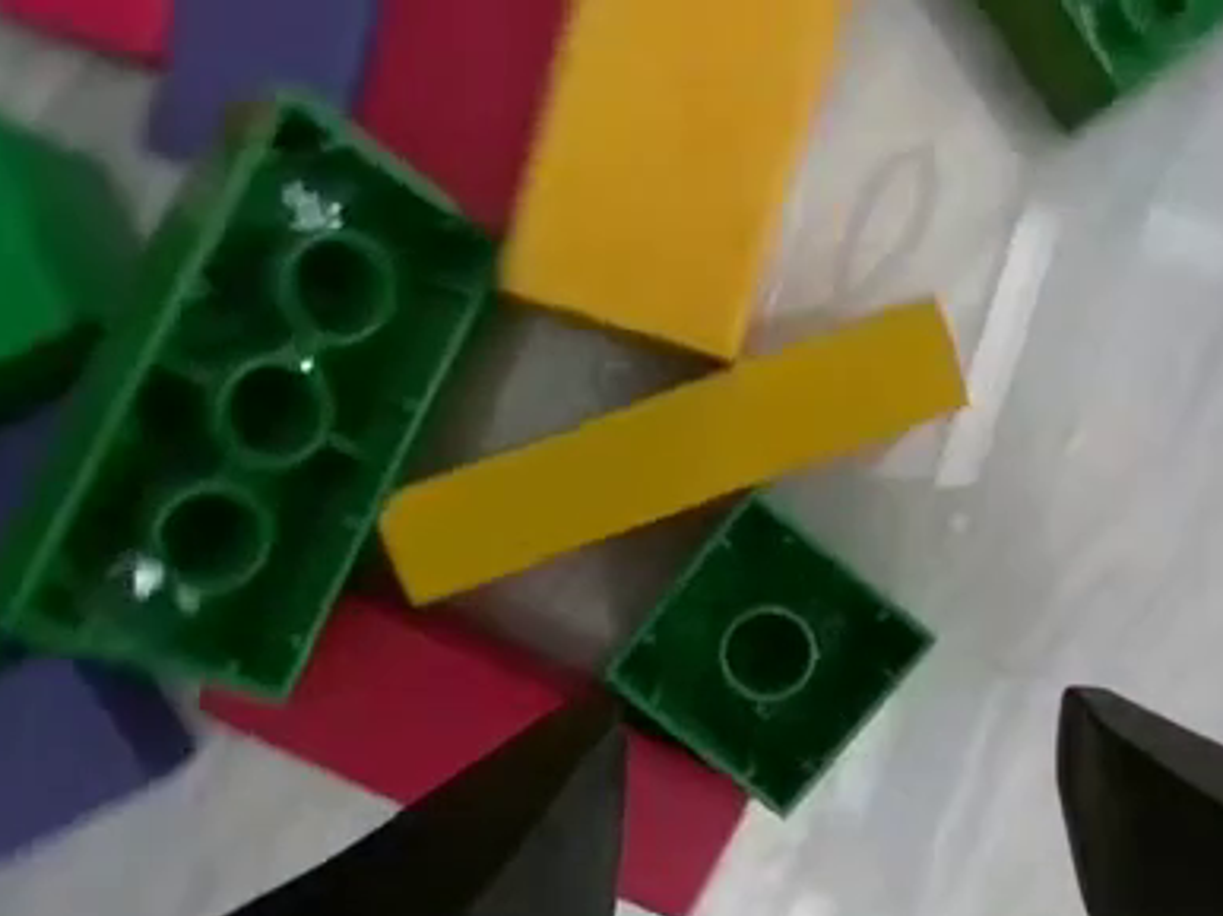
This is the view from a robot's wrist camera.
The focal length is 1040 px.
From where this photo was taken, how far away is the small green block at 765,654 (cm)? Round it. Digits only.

14

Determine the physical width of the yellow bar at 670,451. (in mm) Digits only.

15

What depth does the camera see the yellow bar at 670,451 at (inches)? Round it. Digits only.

5

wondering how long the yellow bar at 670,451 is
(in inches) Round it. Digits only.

3

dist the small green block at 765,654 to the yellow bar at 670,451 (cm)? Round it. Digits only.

3

